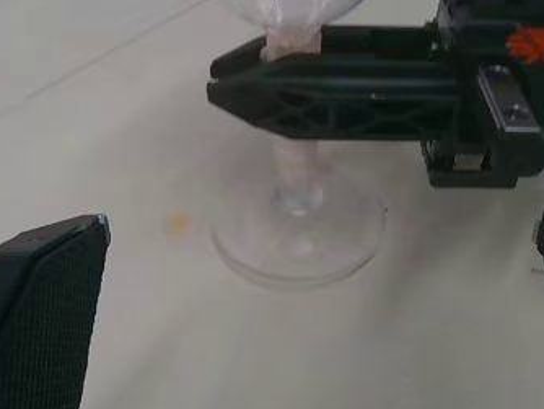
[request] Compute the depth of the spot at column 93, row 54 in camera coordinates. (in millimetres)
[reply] approx. 317 millimetres
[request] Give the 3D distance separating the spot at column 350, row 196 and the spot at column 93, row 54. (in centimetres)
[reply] approx. 15 centimetres
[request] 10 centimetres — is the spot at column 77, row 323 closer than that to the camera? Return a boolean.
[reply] true
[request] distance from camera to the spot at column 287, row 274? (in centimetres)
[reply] approx. 23 centimetres
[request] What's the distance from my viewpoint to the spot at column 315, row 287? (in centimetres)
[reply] approx. 22 centimetres
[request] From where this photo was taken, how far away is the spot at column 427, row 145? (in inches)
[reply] approx. 8 inches
